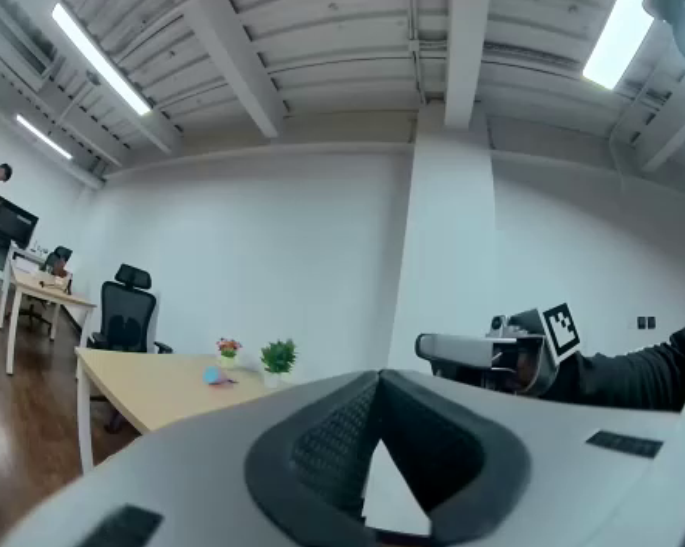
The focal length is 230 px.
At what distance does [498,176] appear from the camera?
1988 mm

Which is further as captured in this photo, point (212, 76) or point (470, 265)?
point (212, 76)

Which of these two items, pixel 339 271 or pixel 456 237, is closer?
pixel 456 237

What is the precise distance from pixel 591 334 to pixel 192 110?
5.992 m

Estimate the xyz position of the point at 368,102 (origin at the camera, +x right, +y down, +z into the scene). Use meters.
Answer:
(0.249, -2.060, 2.381)

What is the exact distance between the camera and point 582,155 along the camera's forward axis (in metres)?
1.610

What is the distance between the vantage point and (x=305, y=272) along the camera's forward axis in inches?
93.34

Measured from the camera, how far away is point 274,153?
2954 millimetres

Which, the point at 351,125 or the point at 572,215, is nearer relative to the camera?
the point at 572,215

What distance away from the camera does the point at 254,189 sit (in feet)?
9.474

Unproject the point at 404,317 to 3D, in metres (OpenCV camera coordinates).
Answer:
(0.442, 0.327, 1.641)

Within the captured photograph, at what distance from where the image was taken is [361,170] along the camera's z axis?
98.31 inches

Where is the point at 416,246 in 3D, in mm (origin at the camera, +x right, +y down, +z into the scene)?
(577, -210, 1743)

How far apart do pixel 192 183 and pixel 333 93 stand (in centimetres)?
259.4

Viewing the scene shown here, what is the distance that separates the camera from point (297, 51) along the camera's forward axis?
189.8cm

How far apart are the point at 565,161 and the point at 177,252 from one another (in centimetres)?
504.0

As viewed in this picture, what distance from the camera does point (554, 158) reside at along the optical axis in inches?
67.64

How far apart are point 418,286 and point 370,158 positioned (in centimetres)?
169.5

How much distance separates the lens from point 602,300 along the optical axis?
1.442 m

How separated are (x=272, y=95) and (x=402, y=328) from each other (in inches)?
119.20

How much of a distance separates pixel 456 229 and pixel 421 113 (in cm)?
145.5
